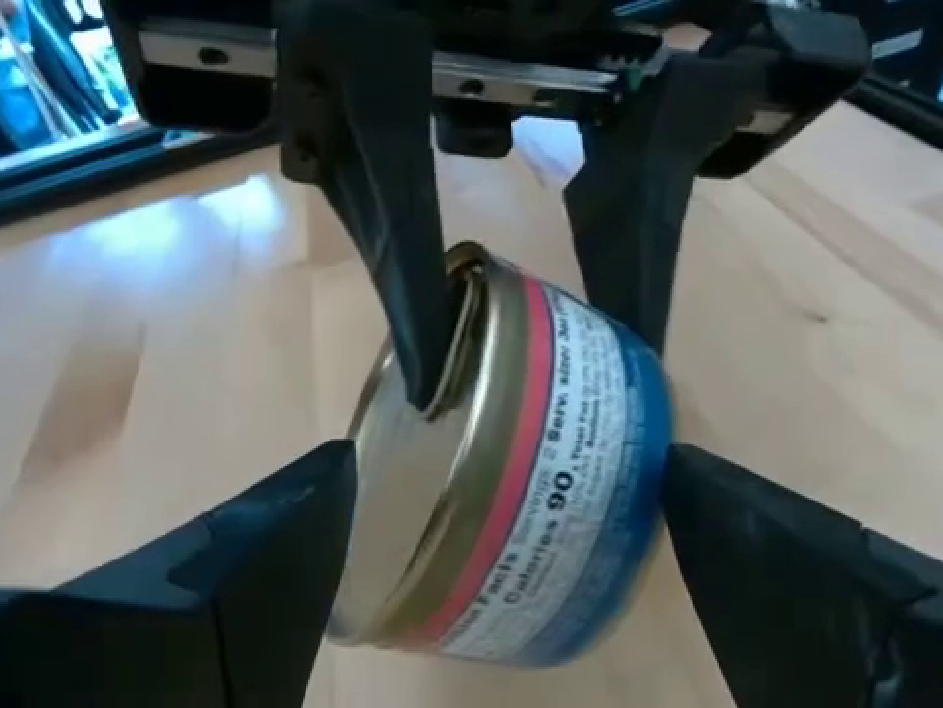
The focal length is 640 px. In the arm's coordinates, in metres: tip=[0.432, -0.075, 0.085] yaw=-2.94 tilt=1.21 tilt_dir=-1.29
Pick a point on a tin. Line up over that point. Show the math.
Tin: at (505, 482)
Spot straight below the gripper: (512, 471)
Gap right in the picture: about -0.001 m
Gap up in the picture: about -0.005 m
Picture right, in the arm's axes = (cos(yaw), sin(yaw)) = (cos(-2.94), sin(-2.94)) = (-0.980, -0.200)
Picture up, in the arm's axes = (-sin(yaw), cos(yaw)) = (0.200, -0.980)
Move = gap right * picture right + gap up * picture up = -0.001 * (-0.980, -0.200) + (-0.005) * (0.200, -0.980) = (0.000, 0.005) m
Target = tip + move = (0.432, -0.075) + (0.000, 0.005) = (0.432, -0.070) m
Length of the move = sqrt(0.000^2 + 0.005^2) = 0.005 m
Lined up before the move (within 0.02 m)? 0.005 < 0.02, so yes
